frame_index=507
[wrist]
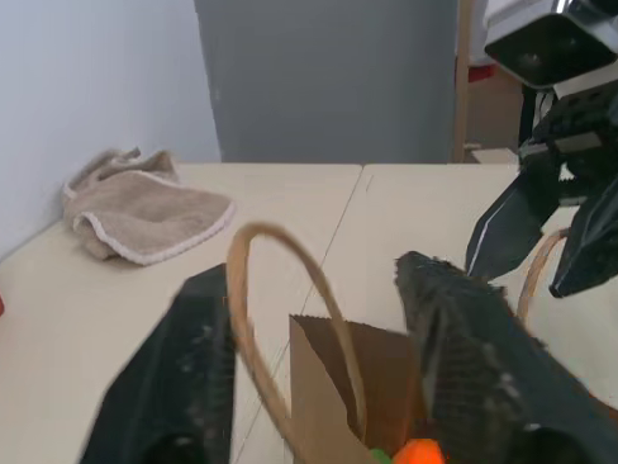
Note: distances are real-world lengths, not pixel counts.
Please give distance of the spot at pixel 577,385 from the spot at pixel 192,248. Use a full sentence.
In the real scene, the spot at pixel 577,385 and the spot at pixel 192,248 are separated by 51.9 centimeters, point to point.
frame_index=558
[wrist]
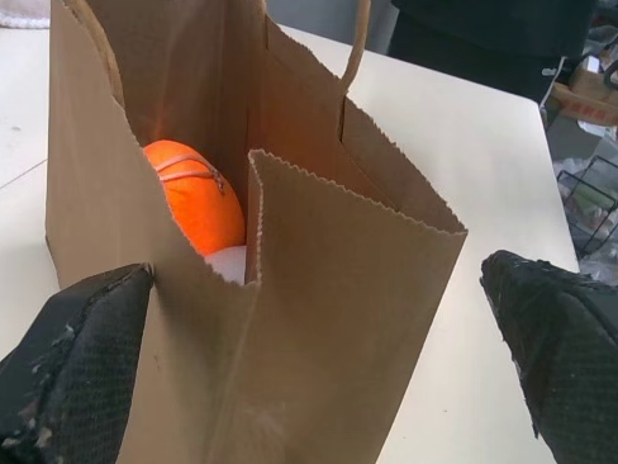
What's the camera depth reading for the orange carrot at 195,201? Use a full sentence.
From where the picture was taken, the orange carrot at 195,201 is about 20.3 centimeters away.
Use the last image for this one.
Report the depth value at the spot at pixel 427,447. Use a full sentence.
The spot at pixel 427,447 lies at roughly 23.6 centimeters from the camera.
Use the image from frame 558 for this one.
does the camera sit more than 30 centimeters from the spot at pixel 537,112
yes
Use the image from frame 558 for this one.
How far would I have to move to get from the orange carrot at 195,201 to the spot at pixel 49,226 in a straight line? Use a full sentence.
The distance separating the orange carrot at 195,201 and the spot at pixel 49,226 is roughly 11.2 centimeters.
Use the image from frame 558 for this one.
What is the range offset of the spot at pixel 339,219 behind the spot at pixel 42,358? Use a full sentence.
The distance from the camera to the spot at pixel 339,219 exceeds that to the spot at pixel 42,358 by 3.3 centimeters.
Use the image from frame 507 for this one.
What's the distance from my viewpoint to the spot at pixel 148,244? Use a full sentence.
The estimated depth of the spot at pixel 148,244 from the camera is 55.3 centimeters.
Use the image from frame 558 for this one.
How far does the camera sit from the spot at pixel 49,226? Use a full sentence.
The photo places the spot at pixel 49,226 at a depth of 26.3 centimeters.
